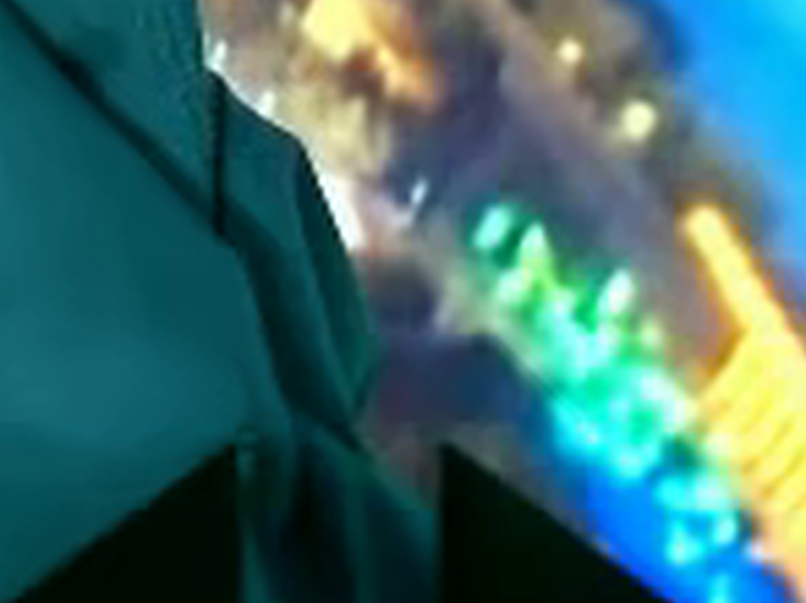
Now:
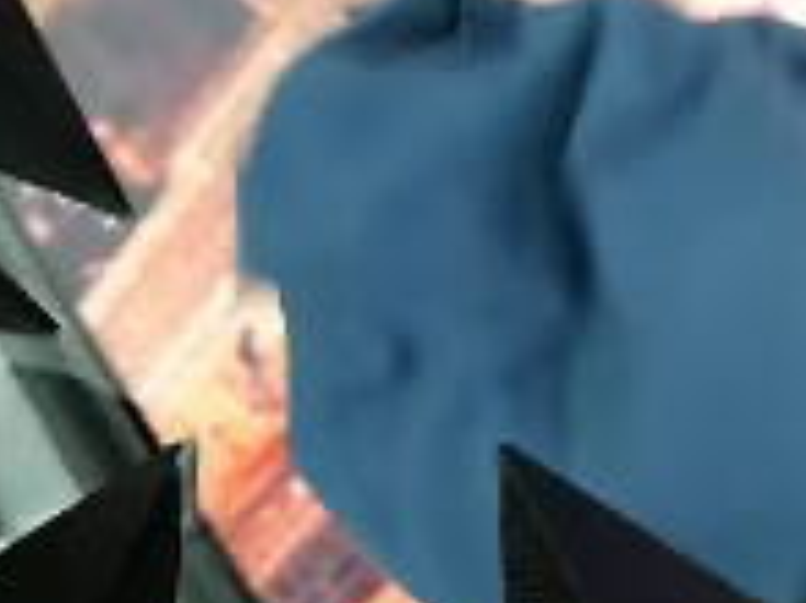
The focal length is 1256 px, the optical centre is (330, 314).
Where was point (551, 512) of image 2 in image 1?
on the gripper
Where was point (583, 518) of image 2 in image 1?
on the gripper
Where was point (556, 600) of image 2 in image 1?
on the gripper
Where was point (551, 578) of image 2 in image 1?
on the gripper
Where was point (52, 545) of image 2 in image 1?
on the gripper
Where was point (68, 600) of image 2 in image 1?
on the gripper
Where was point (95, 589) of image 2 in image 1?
on the gripper
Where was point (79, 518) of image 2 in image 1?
on the gripper
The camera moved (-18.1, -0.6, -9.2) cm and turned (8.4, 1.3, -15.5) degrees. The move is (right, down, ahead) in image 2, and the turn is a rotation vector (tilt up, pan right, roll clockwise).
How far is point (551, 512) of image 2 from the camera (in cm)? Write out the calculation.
Same point in image 1: it moves with the camera, so can't triangulate
Depth by eye ≈ 17.0 cm
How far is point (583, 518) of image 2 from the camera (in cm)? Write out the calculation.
Same point in image 1: it moves with the camera, so can't triangulate
Depth by eye ≈ 17.2 cm
